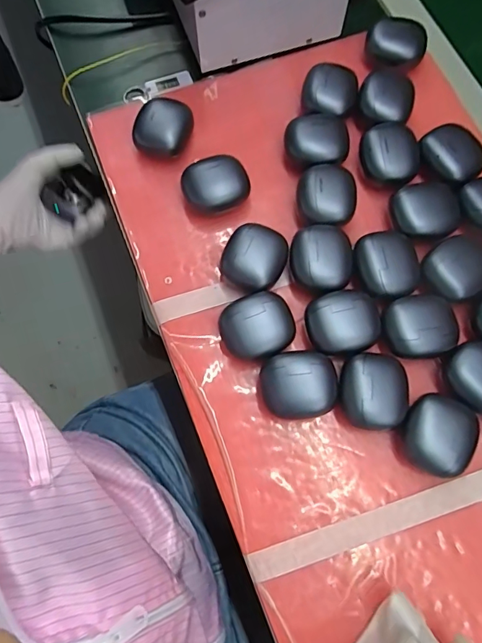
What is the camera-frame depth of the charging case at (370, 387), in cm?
33.1
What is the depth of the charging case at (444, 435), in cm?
32.4
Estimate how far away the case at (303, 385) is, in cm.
33.3
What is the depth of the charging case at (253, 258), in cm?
36.4
